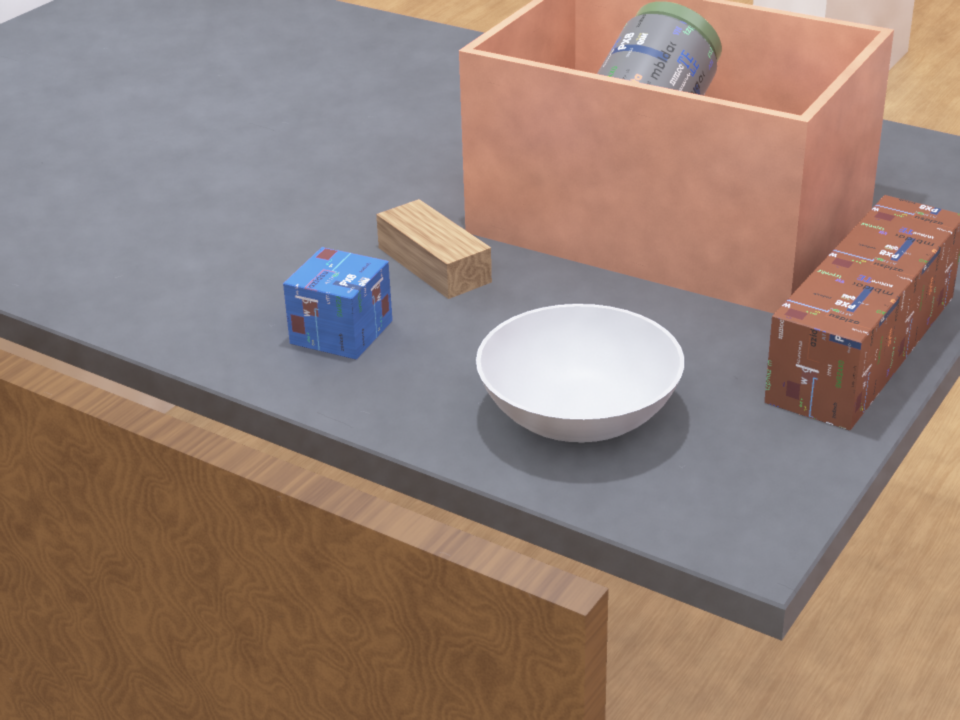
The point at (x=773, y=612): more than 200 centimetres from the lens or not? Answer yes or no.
no

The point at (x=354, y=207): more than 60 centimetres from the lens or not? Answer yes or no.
yes

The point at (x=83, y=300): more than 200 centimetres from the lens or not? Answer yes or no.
no

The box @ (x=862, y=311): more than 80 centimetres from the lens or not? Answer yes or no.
yes

